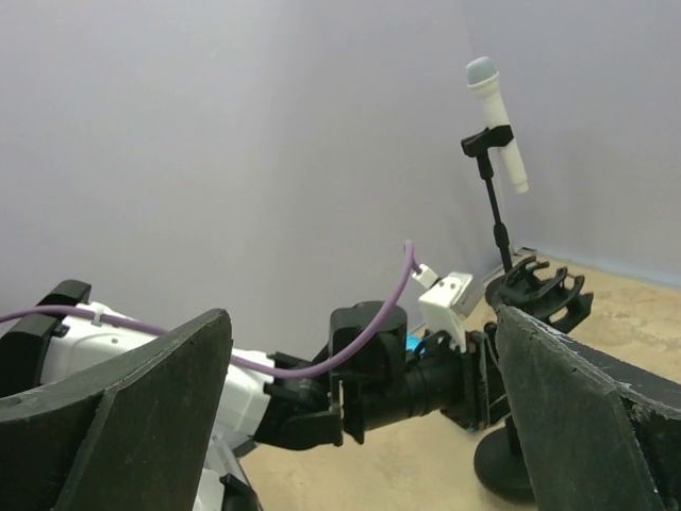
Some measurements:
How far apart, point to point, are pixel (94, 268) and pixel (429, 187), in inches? 23.6 inches.
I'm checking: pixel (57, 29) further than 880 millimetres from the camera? No.
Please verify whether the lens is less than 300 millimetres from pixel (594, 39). No.
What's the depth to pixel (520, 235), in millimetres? 1020 millimetres.
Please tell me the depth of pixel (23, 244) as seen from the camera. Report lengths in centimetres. 62.5 centimetres.
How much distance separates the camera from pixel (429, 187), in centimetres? 91.2 centimetres.
